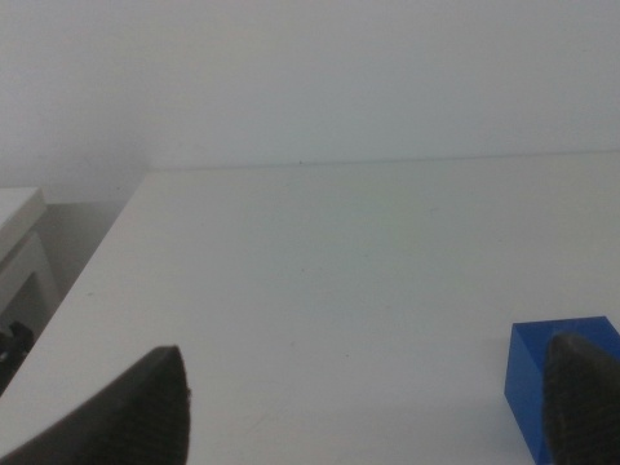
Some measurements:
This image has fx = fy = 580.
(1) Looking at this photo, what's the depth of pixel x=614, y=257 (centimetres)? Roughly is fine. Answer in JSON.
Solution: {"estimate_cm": 44}
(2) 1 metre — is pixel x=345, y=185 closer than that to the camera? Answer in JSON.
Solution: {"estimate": true}
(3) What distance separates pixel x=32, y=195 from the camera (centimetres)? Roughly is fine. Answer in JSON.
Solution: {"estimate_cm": 61}
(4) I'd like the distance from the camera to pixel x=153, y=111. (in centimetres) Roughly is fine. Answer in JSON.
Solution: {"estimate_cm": 61}
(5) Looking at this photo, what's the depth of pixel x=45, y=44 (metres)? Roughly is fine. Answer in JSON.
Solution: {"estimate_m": 0.58}
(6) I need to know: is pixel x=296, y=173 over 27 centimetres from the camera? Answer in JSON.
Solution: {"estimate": true}
